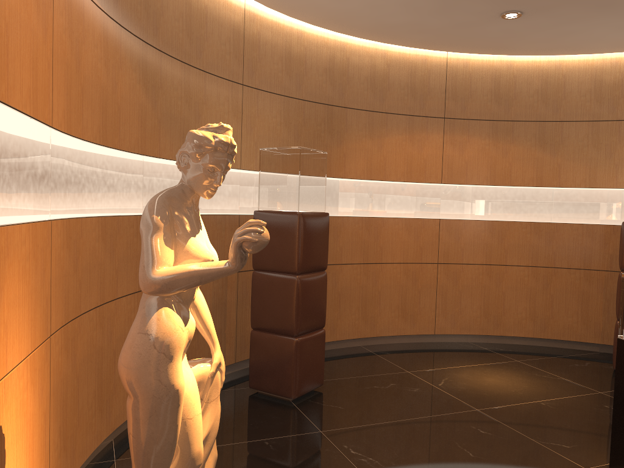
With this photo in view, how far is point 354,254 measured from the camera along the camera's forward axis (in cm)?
588

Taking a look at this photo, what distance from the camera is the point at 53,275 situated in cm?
242

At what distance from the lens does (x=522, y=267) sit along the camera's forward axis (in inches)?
247

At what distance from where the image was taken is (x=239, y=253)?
5.55 ft

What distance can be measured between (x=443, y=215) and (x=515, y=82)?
1720 millimetres

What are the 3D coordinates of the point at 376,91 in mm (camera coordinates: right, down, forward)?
(700, -1548, 5880)

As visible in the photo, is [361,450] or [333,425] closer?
[361,450]

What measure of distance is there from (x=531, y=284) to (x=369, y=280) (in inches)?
75.9

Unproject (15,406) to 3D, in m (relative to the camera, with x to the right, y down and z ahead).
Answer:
(-1.07, 0.62, 1.95)

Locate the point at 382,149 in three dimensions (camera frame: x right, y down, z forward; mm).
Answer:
(776, -930, 5956)

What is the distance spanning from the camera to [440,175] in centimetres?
619

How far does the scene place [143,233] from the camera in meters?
1.78

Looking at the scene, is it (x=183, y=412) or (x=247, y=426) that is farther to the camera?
(x=247, y=426)

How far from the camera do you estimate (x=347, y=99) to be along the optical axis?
5716 millimetres

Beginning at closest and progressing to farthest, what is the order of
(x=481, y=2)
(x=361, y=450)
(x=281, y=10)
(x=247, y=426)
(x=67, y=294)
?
(x=67, y=294) < (x=361, y=450) < (x=247, y=426) < (x=481, y=2) < (x=281, y=10)

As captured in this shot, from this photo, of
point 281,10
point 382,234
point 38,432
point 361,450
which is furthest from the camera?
point 382,234

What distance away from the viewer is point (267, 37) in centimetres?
500

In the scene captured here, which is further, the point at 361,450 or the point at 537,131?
the point at 537,131

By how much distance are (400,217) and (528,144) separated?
171 centimetres

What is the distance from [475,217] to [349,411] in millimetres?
3101

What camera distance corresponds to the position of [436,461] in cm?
333

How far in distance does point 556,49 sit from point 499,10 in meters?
1.45

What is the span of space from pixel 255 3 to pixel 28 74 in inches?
128
